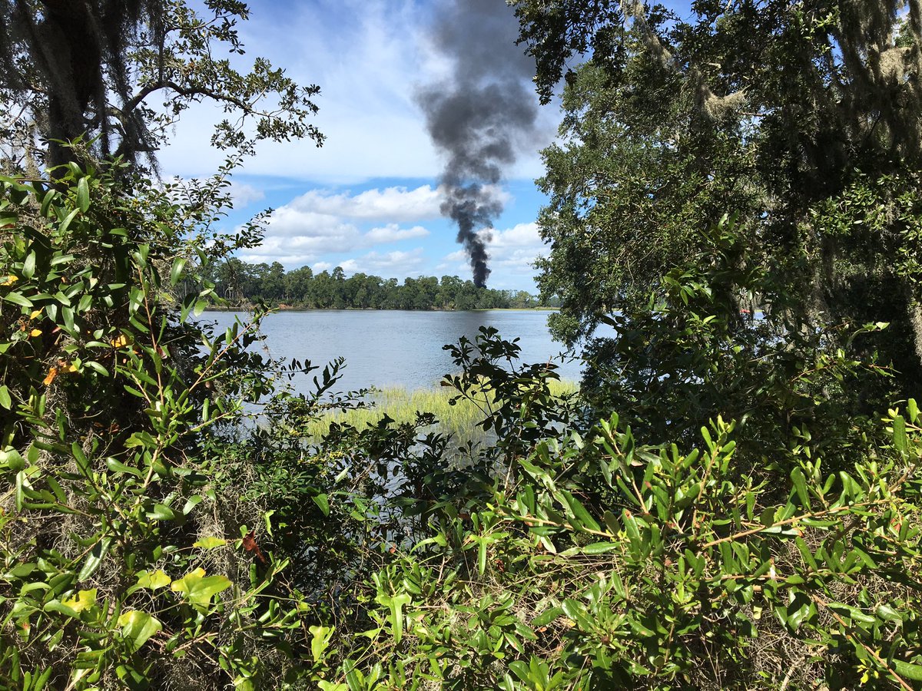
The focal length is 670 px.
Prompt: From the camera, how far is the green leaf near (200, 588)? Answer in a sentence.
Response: Relative to the camera, the green leaf near (200, 588) sits at a depth of 112.3 cm.

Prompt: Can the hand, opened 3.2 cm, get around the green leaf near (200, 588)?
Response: No

